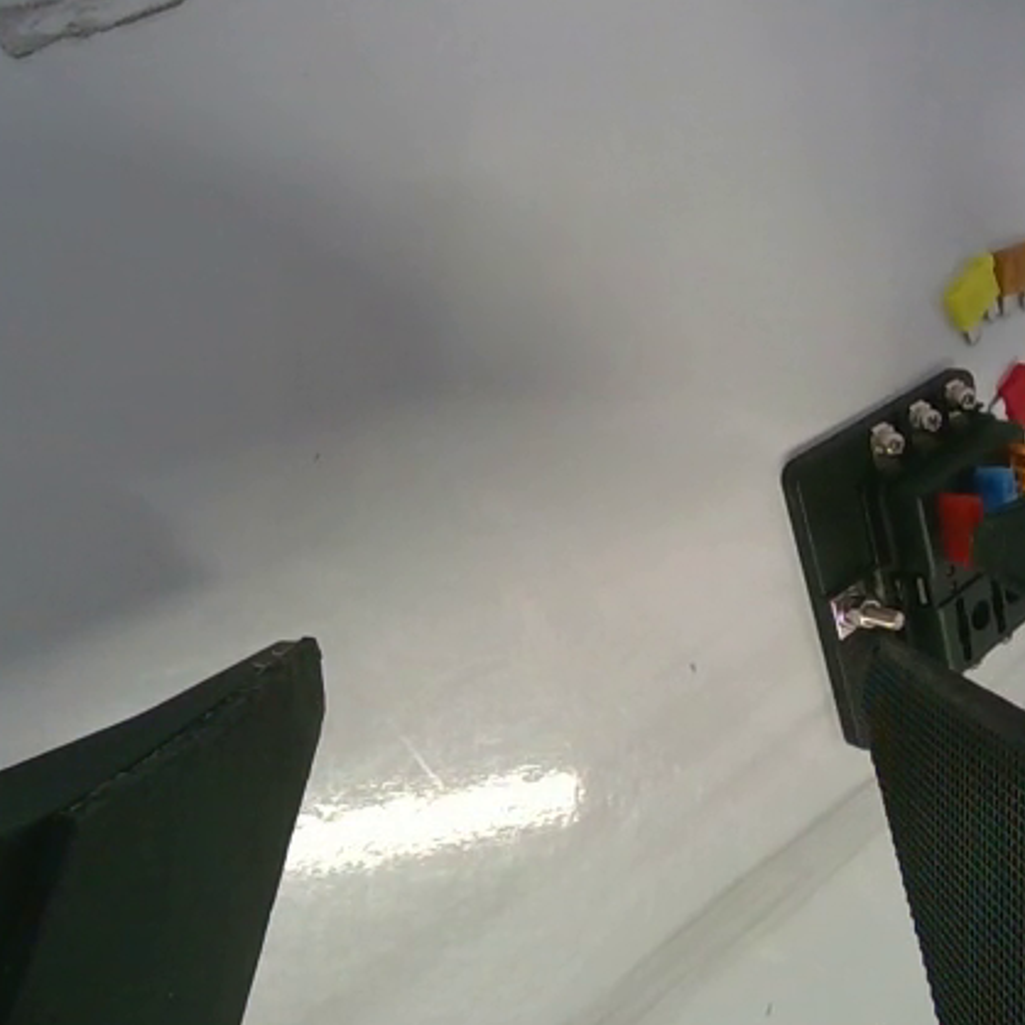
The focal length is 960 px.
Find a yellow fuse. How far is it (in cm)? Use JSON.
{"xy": [974, 288], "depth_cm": 25.6}
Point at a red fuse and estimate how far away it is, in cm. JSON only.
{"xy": [1018, 391], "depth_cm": 27.4}
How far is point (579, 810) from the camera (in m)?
0.216
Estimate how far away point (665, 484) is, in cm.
21.4
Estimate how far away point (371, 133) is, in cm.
16.7
